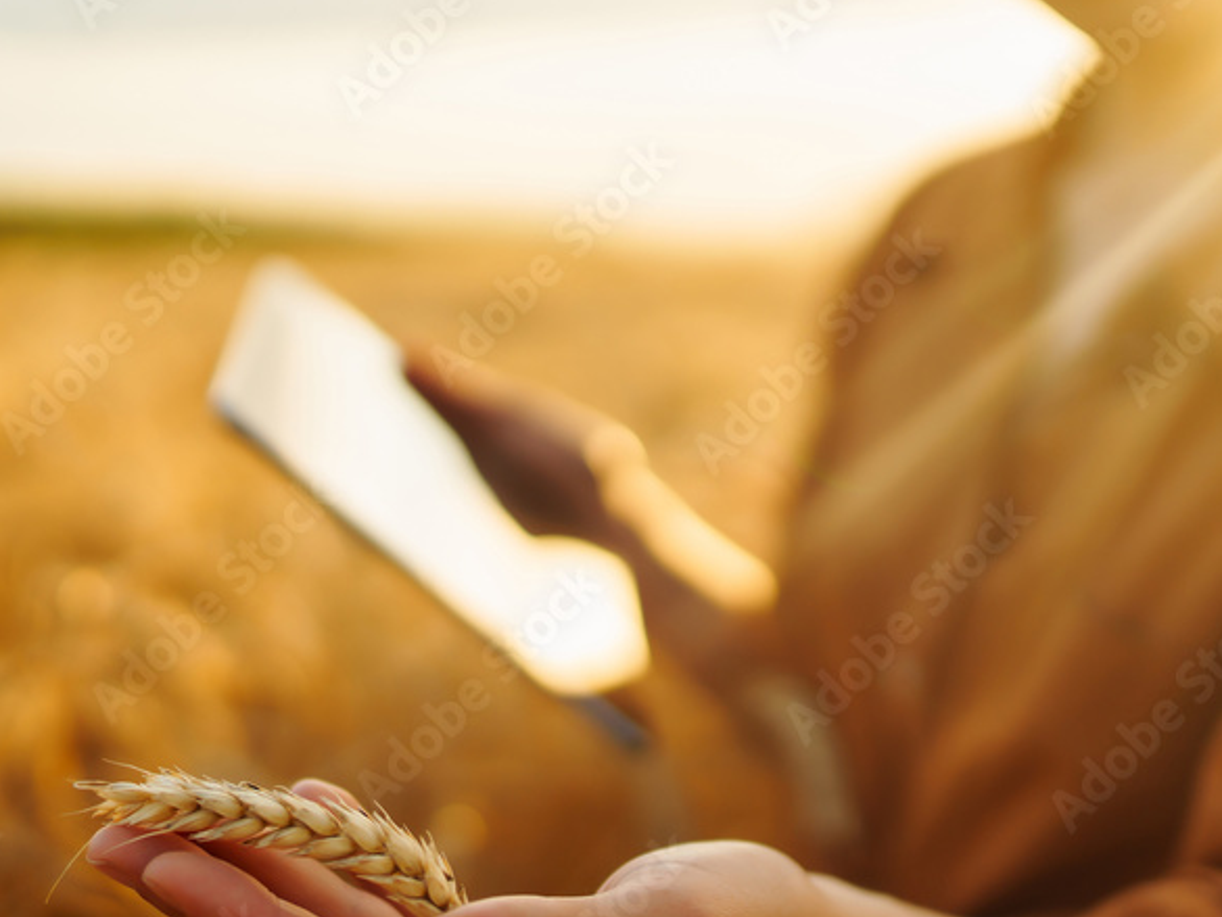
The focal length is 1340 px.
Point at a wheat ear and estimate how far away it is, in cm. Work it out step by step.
Pixel: (291, 832)
Opposite edges: (86, 782), (454, 878)
Span in the image = sqrt((454 - 86)**2 + (878 - 782)**2) = 380 px
Physical span ~ 8.0 cm
Depth = focal length * physical span / span in the image = 1340 * 8.0 / 380 = 28.2 cm
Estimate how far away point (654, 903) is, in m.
0.292
